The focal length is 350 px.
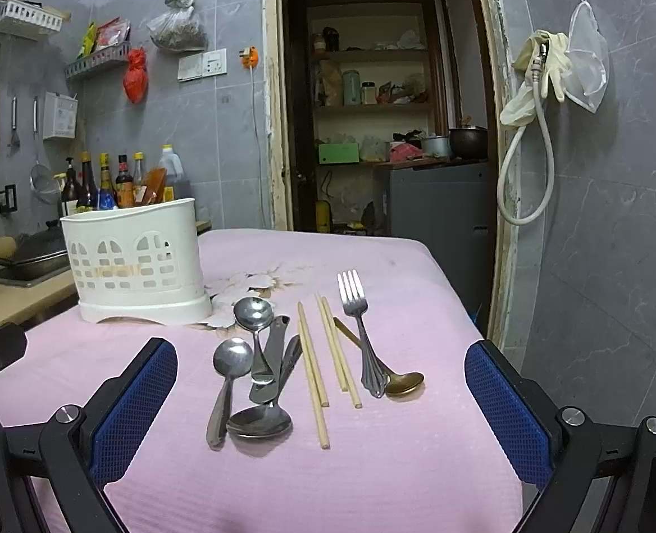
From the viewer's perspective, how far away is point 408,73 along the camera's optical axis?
2.015 meters

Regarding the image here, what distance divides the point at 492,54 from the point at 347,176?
1.454 meters

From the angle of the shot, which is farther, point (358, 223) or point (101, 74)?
point (358, 223)

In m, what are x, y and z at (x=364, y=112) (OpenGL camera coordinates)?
(0.249, 1.010, -2.116)

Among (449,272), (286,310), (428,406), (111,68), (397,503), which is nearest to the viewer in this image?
(397,503)

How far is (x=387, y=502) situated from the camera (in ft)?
0.457

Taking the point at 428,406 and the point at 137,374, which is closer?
the point at 137,374

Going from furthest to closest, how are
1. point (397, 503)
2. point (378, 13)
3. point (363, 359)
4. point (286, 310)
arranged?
1. point (378, 13)
2. point (286, 310)
3. point (363, 359)
4. point (397, 503)

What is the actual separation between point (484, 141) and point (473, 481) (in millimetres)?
1413

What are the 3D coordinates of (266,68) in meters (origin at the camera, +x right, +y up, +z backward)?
(-0.182, 0.587, -0.899)

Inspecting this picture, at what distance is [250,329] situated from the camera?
34.0 centimetres

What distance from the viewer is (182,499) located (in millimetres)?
137

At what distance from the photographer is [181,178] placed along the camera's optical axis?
3.075ft

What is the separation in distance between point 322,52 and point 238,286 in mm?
2043

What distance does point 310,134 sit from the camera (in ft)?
6.222

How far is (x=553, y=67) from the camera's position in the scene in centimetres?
58.6

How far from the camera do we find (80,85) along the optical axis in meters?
0.910

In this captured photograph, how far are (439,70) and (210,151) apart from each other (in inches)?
64.26

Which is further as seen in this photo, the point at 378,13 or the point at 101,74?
the point at 378,13

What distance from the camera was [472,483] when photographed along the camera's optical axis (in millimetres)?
142

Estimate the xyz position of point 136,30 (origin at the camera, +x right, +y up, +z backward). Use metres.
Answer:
(-0.677, 0.822, -0.865)

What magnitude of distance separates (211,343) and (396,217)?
1127mm

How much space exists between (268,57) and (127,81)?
47.1 cm
